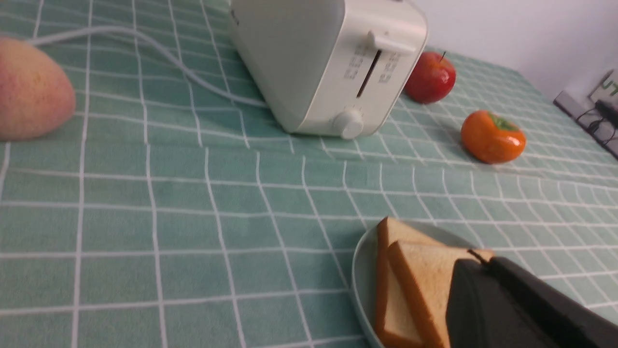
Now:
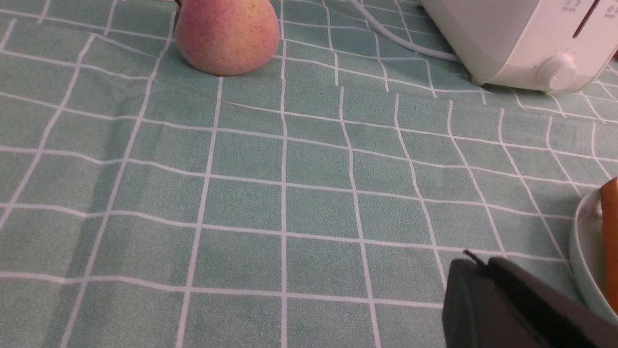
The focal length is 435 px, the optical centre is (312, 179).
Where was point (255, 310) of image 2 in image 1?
out of view
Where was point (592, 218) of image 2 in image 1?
[372, 248]
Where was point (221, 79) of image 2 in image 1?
[8, 145]
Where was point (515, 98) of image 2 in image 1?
[321, 142]
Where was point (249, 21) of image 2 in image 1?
[34, 89]
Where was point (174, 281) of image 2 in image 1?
out of view
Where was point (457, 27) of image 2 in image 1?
[266, 80]
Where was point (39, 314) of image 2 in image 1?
out of view
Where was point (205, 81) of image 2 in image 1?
out of view
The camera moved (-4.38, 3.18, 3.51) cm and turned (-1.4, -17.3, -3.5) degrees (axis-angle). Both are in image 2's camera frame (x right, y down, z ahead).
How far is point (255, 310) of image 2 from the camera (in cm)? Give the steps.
In image 1: out of view, so can't triangulate
Depth by eye ~ 21.2 cm
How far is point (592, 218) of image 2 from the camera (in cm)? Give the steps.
In image 1: (372, 248)
Lens distortion: small
Corrected for the turn = (372, 248) rotated by (1.4, 17.3, 3.5) degrees = (511, 251)
Shift in x = 511 - 592 = -81 px
Pixels from centre = 511 - 312 = 199 px
Depth = (focal length * move right - pixels from centre * move ahead) / shift = (435 * (-4.38) - 199 * 3.51) / (-81) = (-1905.3 - 698.49) / (-81) = -2603.79 / (-81) = 32.1 cm
